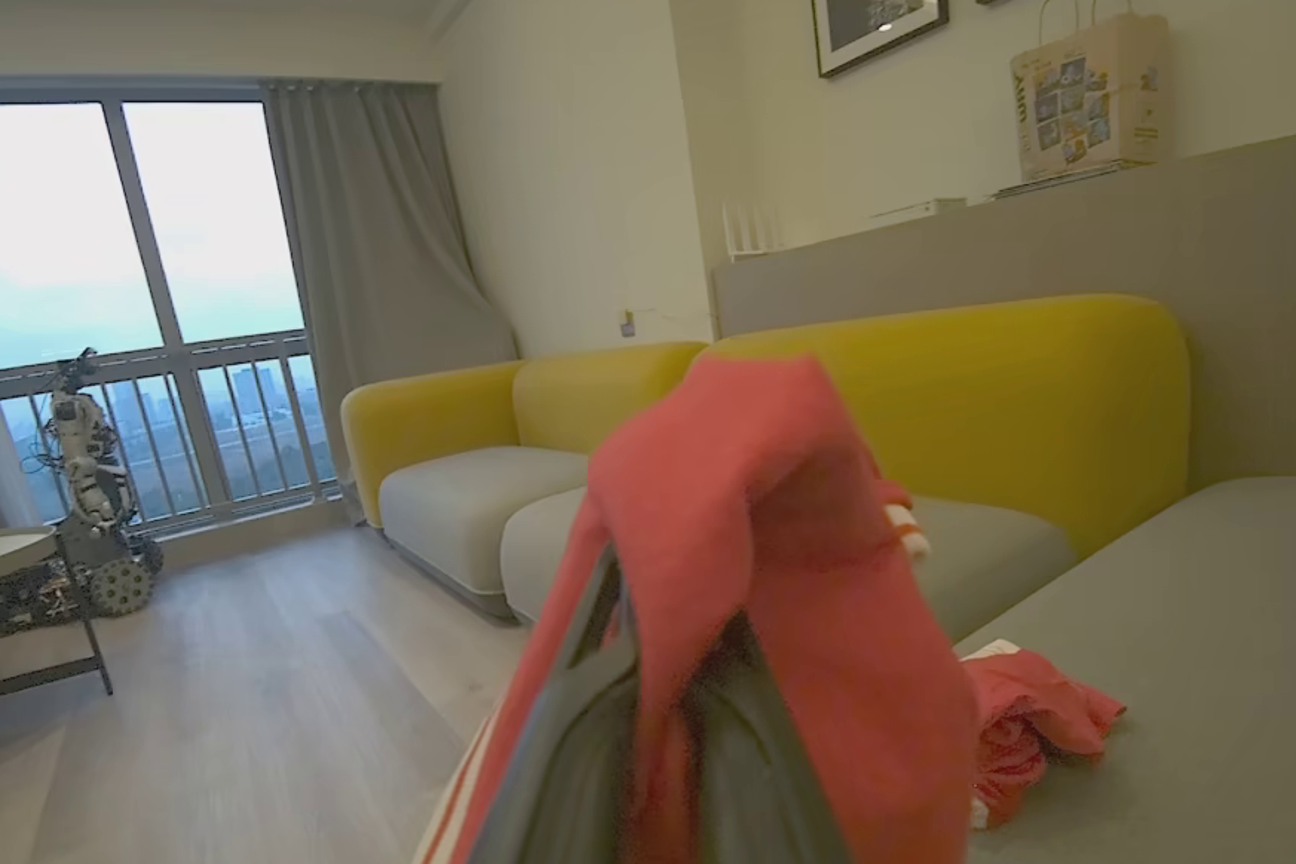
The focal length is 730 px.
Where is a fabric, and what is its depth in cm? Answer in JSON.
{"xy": [403, 318], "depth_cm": 346.8}
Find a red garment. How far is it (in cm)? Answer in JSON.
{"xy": [1042, 708], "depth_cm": 48.7}
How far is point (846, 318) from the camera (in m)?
1.855
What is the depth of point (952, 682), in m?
0.101
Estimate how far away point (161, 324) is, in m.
3.232
